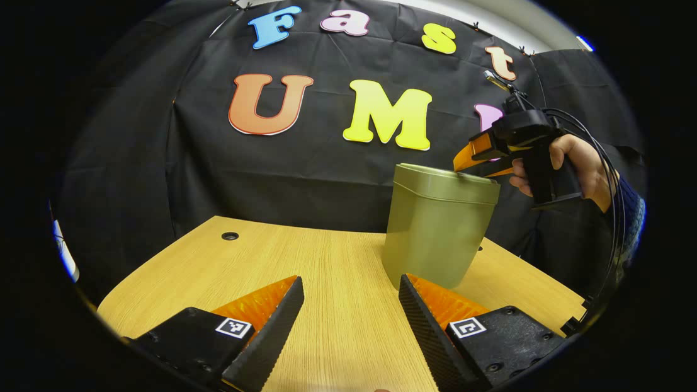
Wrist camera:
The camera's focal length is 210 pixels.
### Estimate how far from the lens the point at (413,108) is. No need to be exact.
roughly 0.71 metres

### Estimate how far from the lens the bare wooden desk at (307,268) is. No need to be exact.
roughly 0.43 metres

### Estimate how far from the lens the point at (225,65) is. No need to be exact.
roughly 0.54 metres

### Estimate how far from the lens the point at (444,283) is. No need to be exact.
roughly 0.37 metres

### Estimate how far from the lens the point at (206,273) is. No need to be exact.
roughly 0.32 metres

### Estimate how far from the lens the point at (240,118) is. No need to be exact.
roughly 0.60 metres

